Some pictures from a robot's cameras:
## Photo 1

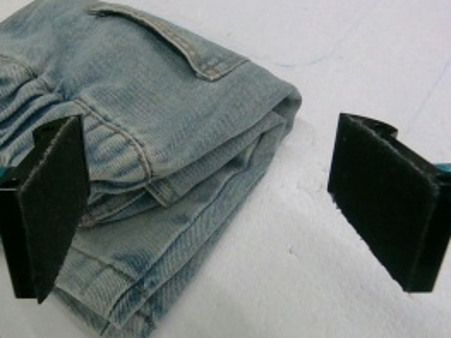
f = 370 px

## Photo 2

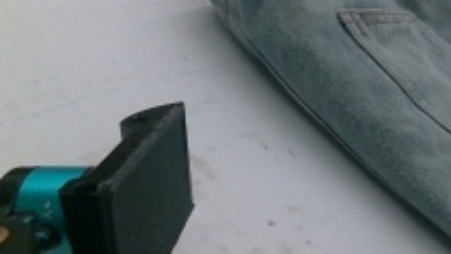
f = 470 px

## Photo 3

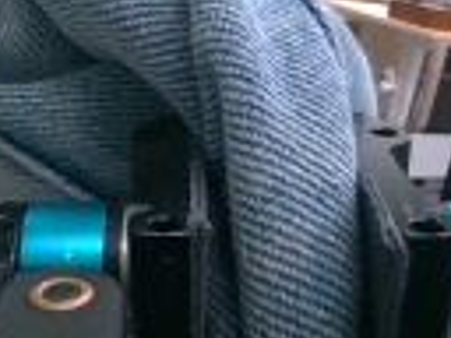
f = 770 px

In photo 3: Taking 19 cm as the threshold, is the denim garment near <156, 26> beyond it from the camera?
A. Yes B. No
B

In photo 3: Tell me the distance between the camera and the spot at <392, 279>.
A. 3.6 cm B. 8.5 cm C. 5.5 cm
B

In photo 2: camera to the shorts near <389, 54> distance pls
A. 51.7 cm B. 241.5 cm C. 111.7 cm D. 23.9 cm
D

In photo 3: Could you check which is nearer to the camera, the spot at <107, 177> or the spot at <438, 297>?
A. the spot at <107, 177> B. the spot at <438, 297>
B

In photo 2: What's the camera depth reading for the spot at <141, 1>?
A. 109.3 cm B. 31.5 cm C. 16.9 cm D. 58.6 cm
B

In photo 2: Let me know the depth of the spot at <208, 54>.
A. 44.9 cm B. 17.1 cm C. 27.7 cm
C

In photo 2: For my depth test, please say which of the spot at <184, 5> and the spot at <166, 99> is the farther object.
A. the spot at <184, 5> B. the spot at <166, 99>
A

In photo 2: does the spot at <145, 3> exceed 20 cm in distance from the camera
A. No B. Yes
B

